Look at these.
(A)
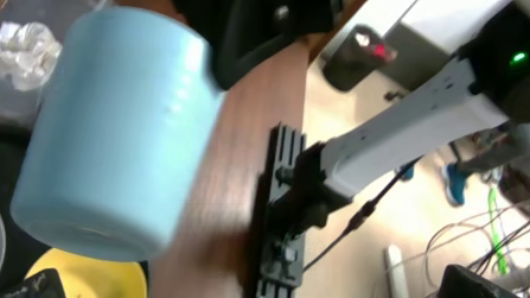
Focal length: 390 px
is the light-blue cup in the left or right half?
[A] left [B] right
A
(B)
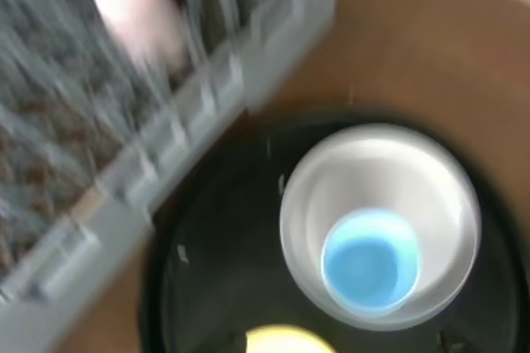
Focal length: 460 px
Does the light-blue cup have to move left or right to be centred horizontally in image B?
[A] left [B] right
A
